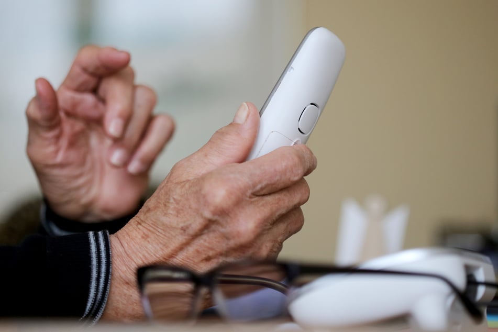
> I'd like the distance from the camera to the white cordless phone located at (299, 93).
~20.8 in
